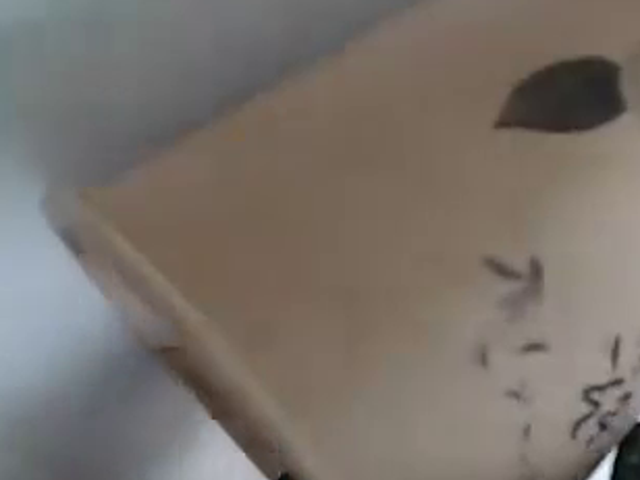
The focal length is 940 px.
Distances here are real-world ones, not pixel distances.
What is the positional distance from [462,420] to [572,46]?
4.7 cm

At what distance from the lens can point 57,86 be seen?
0.426 ft

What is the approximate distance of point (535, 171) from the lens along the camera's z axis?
103 mm

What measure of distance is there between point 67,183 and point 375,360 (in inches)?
2.38

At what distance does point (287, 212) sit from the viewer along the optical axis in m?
0.097

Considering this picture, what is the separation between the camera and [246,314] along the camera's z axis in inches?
3.61

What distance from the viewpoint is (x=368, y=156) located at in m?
0.101

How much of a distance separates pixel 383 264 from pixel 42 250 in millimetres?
60

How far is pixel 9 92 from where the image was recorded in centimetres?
12.7

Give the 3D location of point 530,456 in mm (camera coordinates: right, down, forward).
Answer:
(23, 24, 103)

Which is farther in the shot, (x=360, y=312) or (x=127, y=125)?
(x=127, y=125)

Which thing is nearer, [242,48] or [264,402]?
[264,402]

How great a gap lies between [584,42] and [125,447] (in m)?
0.096

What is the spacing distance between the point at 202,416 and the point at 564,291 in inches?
3.14

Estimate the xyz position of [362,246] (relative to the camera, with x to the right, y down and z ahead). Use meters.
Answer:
(0.004, 0.001, 0.097)

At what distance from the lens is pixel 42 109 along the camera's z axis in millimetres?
130

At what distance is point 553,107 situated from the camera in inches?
4.20

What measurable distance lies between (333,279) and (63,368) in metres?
0.066

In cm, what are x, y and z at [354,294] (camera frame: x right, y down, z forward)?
(0.3, 0.5, 9.5)

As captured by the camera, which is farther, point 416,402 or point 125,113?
point 125,113

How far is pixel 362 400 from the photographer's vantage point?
0.094 m
